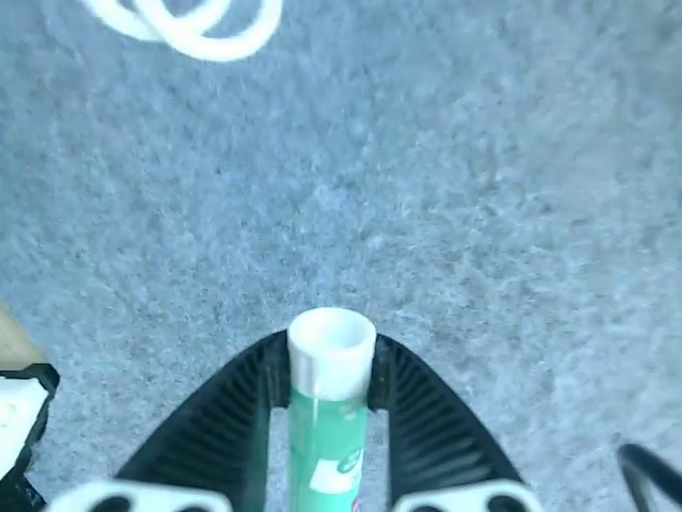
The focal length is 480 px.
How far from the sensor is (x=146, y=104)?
0.636ft

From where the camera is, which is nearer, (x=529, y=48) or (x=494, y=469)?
(x=494, y=469)

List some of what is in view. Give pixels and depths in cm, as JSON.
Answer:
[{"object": "green stick", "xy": [331, 437], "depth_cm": 11.8}]

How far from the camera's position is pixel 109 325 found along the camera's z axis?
22.0 centimetres

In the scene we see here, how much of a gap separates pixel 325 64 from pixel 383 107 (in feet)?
0.093

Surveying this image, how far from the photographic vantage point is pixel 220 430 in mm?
91

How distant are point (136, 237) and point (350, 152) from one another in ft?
0.326

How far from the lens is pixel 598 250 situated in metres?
0.216

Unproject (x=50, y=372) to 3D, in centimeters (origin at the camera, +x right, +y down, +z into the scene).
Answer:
(-14.1, 5.4, 22.3)

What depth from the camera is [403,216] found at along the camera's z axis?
20.9 cm

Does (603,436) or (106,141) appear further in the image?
(603,436)

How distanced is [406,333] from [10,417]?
0.180 meters

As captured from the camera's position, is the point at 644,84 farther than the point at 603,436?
No

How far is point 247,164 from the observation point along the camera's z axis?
0.202 metres

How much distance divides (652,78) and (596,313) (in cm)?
10.3

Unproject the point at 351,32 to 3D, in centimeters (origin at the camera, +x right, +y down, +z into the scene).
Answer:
(-0.1, -8.7, 18.8)

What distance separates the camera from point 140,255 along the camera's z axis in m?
0.211

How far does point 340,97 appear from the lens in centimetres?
19.5
